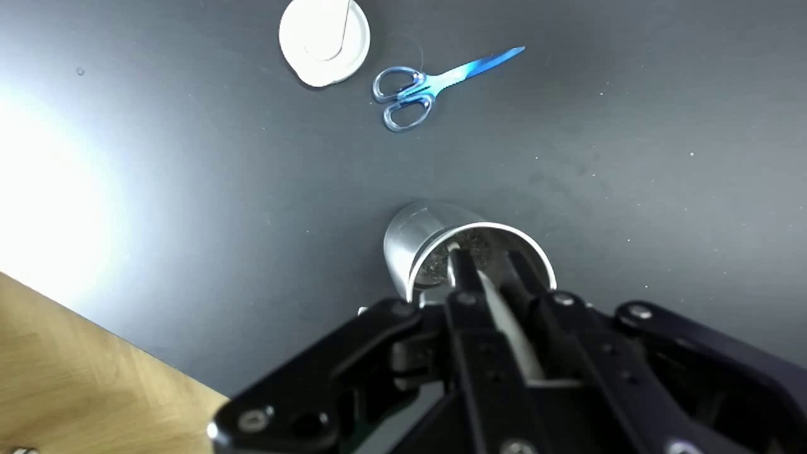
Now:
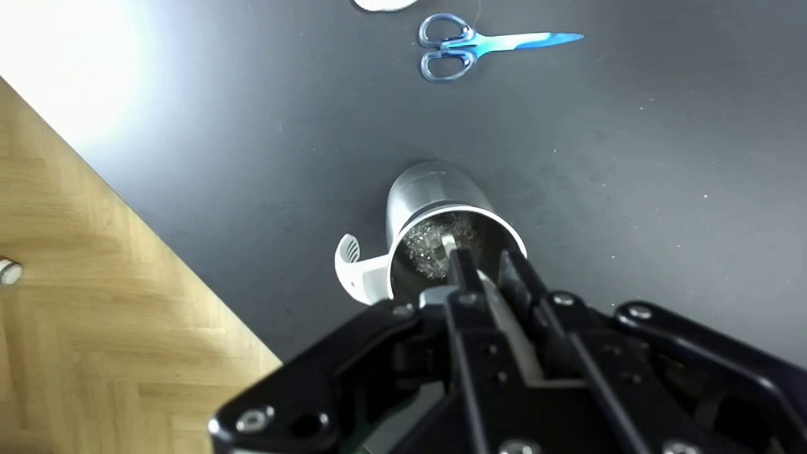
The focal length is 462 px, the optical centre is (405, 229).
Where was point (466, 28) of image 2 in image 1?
[416, 73]
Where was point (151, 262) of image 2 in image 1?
[170, 401]
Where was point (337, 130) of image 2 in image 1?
[324, 206]
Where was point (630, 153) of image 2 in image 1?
[607, 138]
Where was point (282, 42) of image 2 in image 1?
[246, 141]
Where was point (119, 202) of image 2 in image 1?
[124, 349]
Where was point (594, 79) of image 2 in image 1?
[549, 82]
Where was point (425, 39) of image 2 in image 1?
[380, 95]
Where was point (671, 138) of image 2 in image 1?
[639, 112]
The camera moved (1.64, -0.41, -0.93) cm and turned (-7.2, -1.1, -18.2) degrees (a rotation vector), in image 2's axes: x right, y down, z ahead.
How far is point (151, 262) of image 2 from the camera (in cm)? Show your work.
Match in image 1: (170, 401)
Lens distortion: small
With the camera's turn undone = (170, 401) rotated by (7.2, 1.1, 18.2) degrees = (156, 261)
Disparity in x = 156 - 151 = 5 px, too small to triangulate
Depth by eye ≈ 129.2 cm
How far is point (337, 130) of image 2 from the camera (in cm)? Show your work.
Match in image 1: (324, 206)
Lens distortion: small
With the camera's turn undone = (324, 206) rotated by (7.2, 1.1, 18.2) degrees = (352, 125)
Disparity in x = 352 - 337 = 15 px
Pixels from centre = 352 - 405 = -53 px
Depth = (focal length × move right - pixels from centre × move ahead) / disparity = (462 × 1.64 - (-53) × (-0.93)) / 15 = (757.68 - 49.29) / 15 = 708.39 / 15 = 47.2 cm
